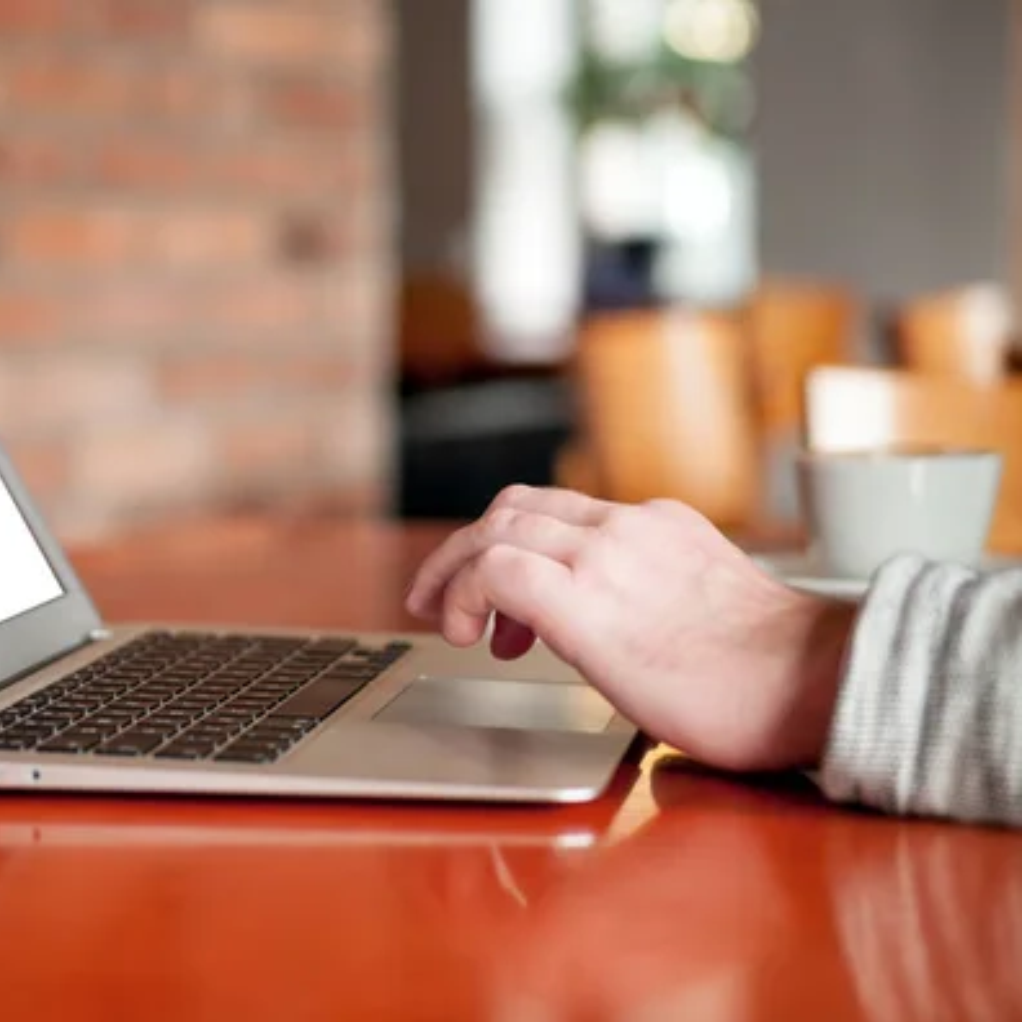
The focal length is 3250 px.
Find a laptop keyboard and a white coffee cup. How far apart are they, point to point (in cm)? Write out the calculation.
Laptop keyboard: at (187, 700), depth ~ 111.2 cm
White coffee cup: at (896, 507), depth ~ 130.7 cm
Gap in the image plane ~ 29.0 cm
Depth gap = 130.7 - 111.2 = 19.5 cm
Straight-line distance = sqrt(gap in the image plane**2 + depth gap**2) = sqrt(29.0**2 + 19.5**2) = 34.9 cm
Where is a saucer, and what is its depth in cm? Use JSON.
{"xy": [840, 581], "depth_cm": 127.3}
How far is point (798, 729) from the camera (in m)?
1.03
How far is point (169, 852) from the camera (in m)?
0.98
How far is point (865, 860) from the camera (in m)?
0.97
